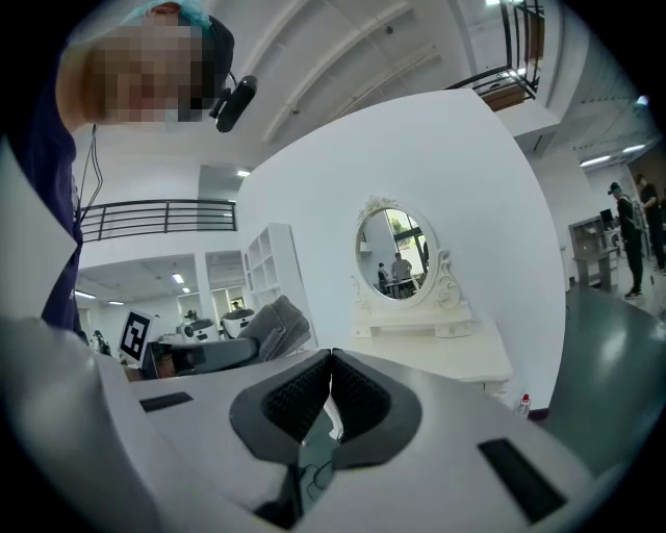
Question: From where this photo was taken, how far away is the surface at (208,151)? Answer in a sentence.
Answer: From the viewpoint of this photo, the surface at (208,151) is 296cm away.

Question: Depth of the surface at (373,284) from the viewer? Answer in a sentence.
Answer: The camera sees the surface at (373,284) at a depth of 104cm.

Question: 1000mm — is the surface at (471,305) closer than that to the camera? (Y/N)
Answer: Y

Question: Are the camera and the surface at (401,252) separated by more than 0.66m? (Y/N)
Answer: Y

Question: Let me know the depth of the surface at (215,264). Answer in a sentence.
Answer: Measured from the camera, the surface at (215,264) is 333cm away.

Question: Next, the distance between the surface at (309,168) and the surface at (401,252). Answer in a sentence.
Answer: The straight-line distance between the surface at (309,168) and the surface at (401,252) is 117cm.

